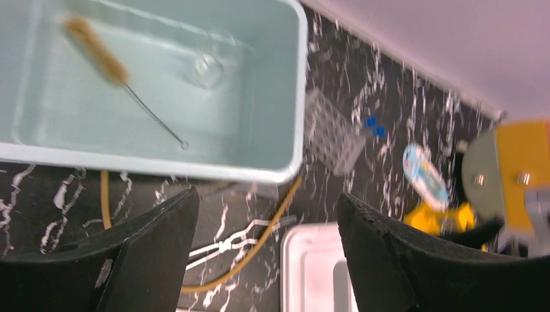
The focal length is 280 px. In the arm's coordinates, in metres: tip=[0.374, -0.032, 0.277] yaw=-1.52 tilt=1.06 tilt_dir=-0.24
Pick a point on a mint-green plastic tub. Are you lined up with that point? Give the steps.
Mint-green plastic tub: at (75, 123)
Going straight down, the gripper lands at: (178, 191)
Error right in the image ≈ -0.123 m
Error up in the image ≈ 0.079 m
Image right, in the arm's axes = (cos(yaw), sin(yaw)) = (cos(-1.52), sin(-1.52)) = (0.051, -0.999)
Image up, in the arm's axes = (-sin(yaw), cos(yaw)) = (0.999, 0.051)
Move = error right × image right + error up × image up = -0.123 × (0.051, -0.999) + 0.079 × (0.999, 0.051) = (0.073, 0.127) m
New position = tip + move = (0.374, -0.032) + (0.073, 0.127) = (0.447, 0.095) m
Length of the move = √(0.073² + 0.127²) = 0.146 m
Lined up (within 0.02 m)? 0.146 ≥ 0.02, so no
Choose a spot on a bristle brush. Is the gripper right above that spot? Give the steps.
Bristle brush: at (77, 26)
Going straight down, the gripper lands at: (178, 191)
Error right in the image ≈ -0.128 m
Error up in the image ≈ 0.195 m
Image right, in the arm's axes = (cos(yaw), sin(yaw)) = (cos(-1.52), sin(-1.52)) = (0.051, -0.999)
Image up, in the arm's axes = (-sin(yaw), cos(yaw)) = (0.999, 0.051)
Move = error right × image right + error up × image up = -0.128 × (0.051, -0.999) + 0.195 × (0.999, 0.051) = (0.188, 0.138) m
New position = tip + move = (0.374, -0.032) + (0.188, 0.138) = (0.562, 0.106) m
Length of the move = √(0.188² + 0.138²) = 0.233 m
Lined up (within 0.02 m)? 0.233 ≥ 0.02, so no
